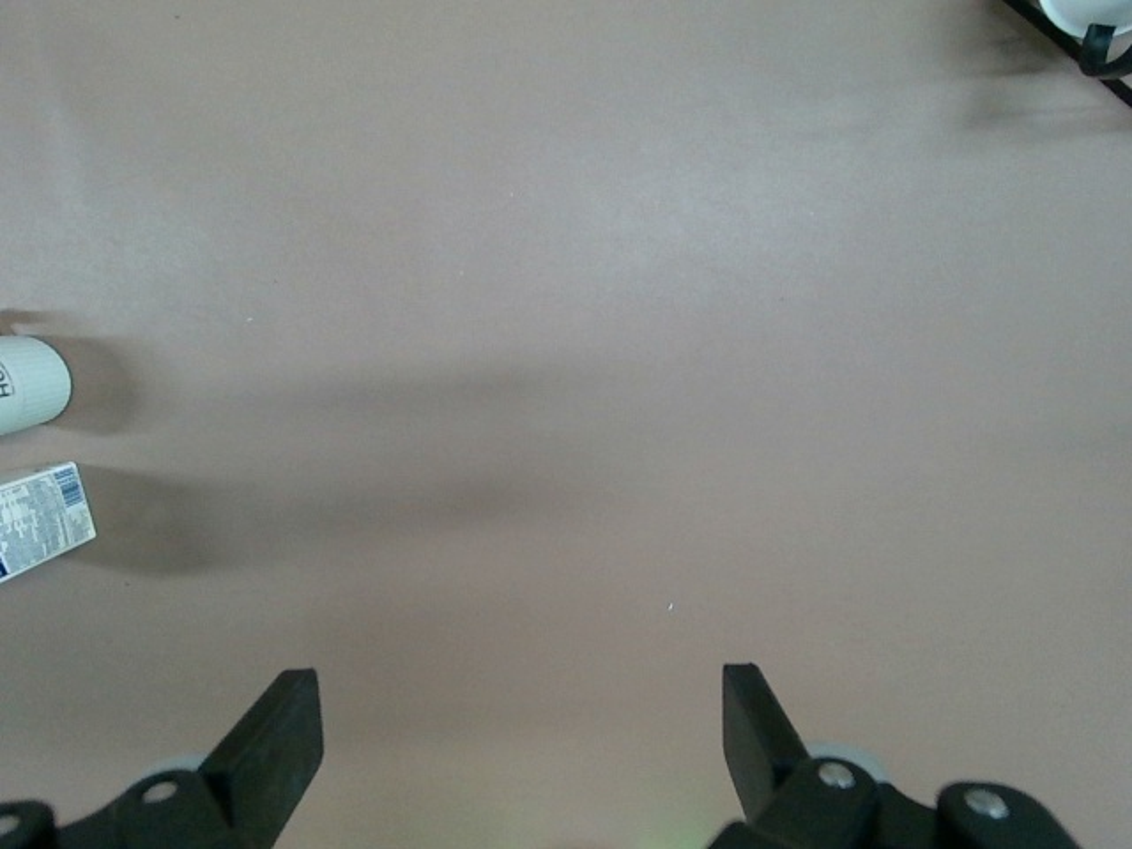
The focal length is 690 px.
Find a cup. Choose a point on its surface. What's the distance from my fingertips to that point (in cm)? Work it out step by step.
Where the fingertips would meet: at (525, 676), depth: about 16.4 cm
Cup: at (32, 372), depth: about 55.8 cm
Forward = object depth - fingertip depth = 55.8 - 16.4 = 39.4 cm
Right of the fingertips: about -43.2 cm
Down from the fingertips: about -10.5 cm
Distance = sqrt(forward^2 + right^2 + down^2) = sqrt(39.4^2 + (-43.2)^2 + (-10.5)^2) = 59.4 cm
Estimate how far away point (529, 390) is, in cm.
58.4
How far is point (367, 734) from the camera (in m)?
0.661
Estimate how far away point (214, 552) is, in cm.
62.5
